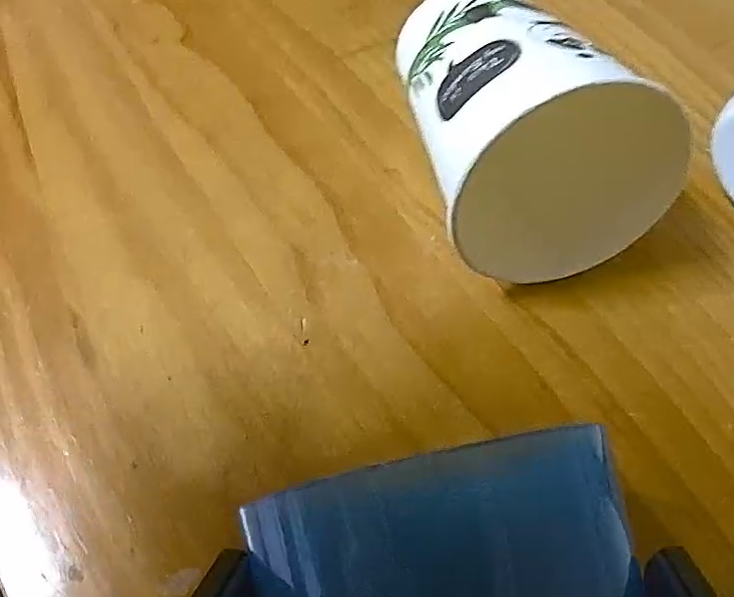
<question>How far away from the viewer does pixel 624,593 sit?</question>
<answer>Estimated at 3.3 inches.</answer>
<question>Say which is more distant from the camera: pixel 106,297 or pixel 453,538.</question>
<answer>I'd go with pixel 106,297.</answer>
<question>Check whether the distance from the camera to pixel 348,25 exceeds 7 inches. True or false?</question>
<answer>true</answer>
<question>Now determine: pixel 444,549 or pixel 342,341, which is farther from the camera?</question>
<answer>Pixel 342,341 is further.</answer>
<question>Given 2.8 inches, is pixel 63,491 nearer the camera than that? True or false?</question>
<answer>false</answer>
